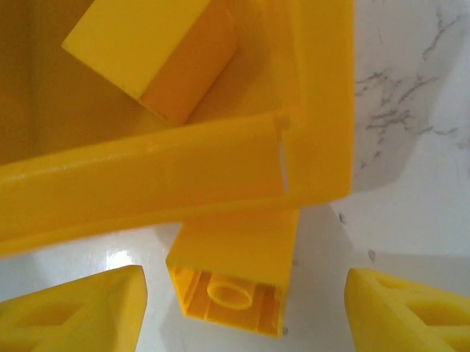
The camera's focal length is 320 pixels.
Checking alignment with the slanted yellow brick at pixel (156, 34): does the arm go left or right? left
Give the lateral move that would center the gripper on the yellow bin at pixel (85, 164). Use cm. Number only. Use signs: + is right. -3.7
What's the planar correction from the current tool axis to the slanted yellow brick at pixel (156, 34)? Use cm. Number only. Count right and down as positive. -2.5, -6.8
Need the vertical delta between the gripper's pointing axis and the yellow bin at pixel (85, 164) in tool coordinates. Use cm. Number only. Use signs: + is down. -4.1
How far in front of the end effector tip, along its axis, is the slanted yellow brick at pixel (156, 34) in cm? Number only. 2.3
